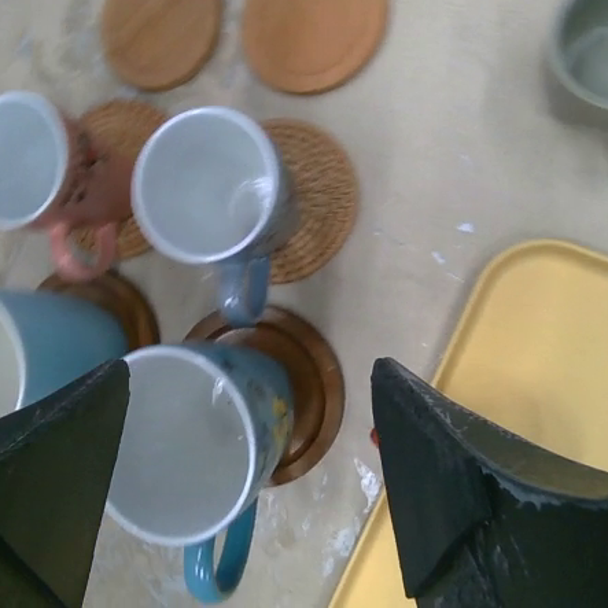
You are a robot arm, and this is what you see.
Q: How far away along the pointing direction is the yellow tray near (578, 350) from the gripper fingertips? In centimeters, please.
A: 7.4
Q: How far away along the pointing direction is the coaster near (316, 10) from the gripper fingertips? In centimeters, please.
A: 24.9
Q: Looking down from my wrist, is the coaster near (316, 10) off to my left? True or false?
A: False.
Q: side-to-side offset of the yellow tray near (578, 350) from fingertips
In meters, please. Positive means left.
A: -0.162
